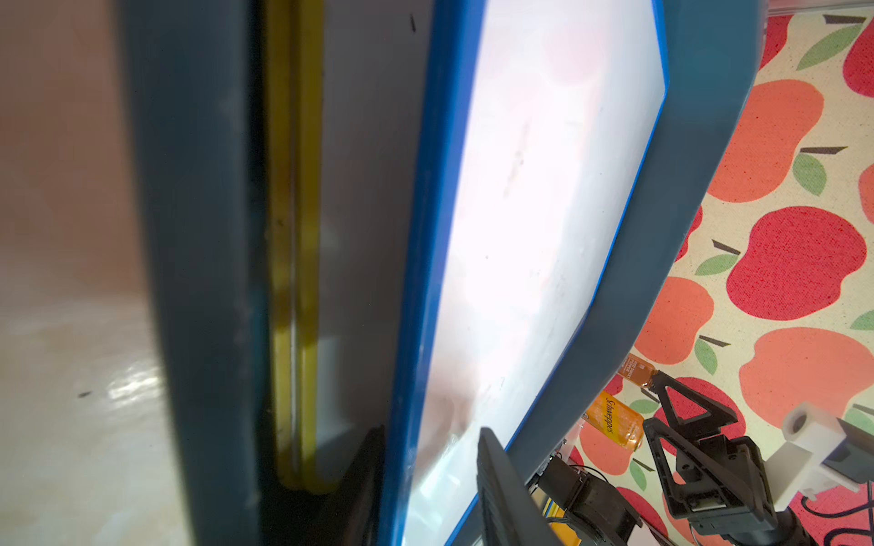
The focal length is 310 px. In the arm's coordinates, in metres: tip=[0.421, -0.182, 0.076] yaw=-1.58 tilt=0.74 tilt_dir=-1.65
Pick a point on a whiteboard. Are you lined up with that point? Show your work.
Whiteboard: at (569, 78)
Spot straight below the gripper: (417, 423)
Offset right in the image ≈ 0.047 m
Offset up in the image ≈ 0.091 m
Image right, in the arm's axes = (cos(yaw), sin(yaw)) = (cos(-1.58), sin(-1.58)) = (-0.009, -1.000)
Image up, in the arm's axes = (-sin(yaw), cos(yaw)) = (1.000, -0.009)
Move = offset right × image right + offset up × image up = 0.047 × (-0.009, -1.000) + 0.091 × (1.000, -0.009) = (0.091, -0.048) m
New position = tip + move = (0.421, -0.182) + (0.091, -0.048) = (0.512, -0.230) m
Length of the move = √(0.091² + (-0.048)²) = 0.103 m
Lined up (within 0.02 m)? 0.103 ≥ 0.02, so no
